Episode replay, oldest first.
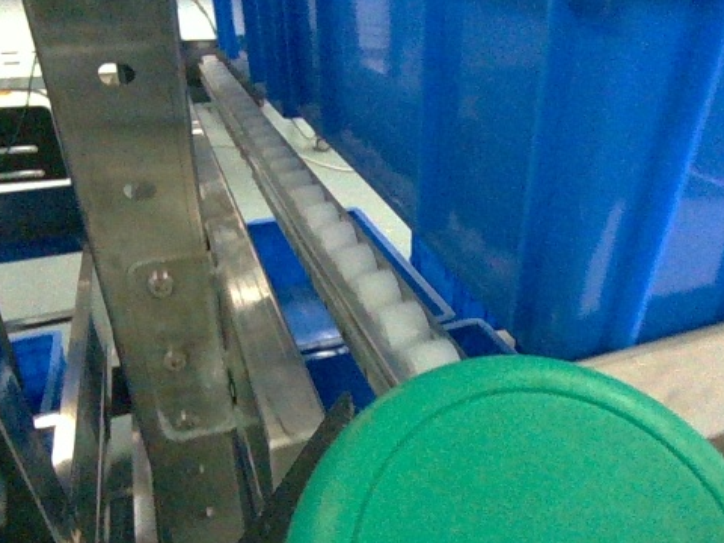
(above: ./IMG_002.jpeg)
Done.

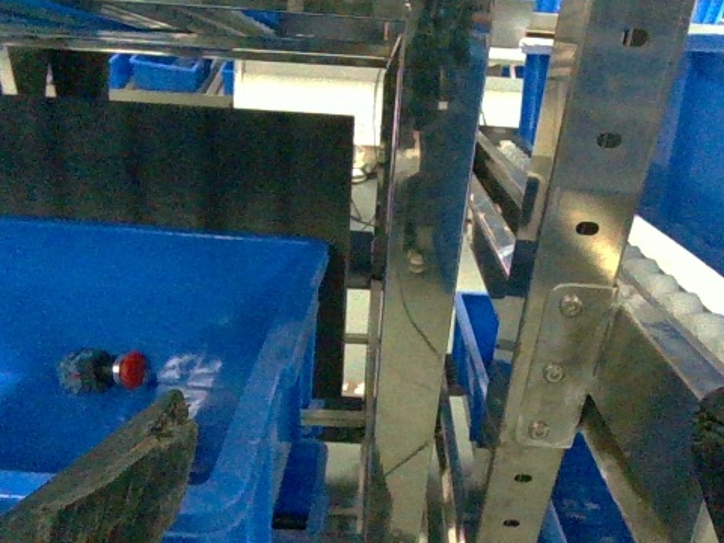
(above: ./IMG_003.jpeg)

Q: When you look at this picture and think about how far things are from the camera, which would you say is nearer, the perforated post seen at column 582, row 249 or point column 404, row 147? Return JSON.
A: {"result": "point column 404, row 147"}
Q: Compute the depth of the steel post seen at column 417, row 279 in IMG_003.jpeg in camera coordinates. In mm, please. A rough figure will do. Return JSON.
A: {"result_mm": 311}
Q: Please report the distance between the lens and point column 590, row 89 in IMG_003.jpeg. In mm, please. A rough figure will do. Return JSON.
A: {"result_mm": 292}
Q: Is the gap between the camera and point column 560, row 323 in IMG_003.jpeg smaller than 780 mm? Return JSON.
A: {"result": true}
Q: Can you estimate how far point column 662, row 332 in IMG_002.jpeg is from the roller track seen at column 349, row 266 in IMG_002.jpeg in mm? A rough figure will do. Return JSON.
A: {"result_mm": 178}
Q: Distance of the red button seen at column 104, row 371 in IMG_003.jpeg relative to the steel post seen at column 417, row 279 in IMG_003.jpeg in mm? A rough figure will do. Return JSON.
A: {"result_mm": 408}
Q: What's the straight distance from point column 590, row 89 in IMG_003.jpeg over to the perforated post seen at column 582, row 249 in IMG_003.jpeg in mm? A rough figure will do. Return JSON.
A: {"result_mm": 89}
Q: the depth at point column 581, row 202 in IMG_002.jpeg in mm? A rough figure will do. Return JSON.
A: {"result_mm": 207}
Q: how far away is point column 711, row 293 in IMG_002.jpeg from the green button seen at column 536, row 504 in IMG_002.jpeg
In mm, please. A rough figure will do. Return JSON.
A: {"result_mm": 220}
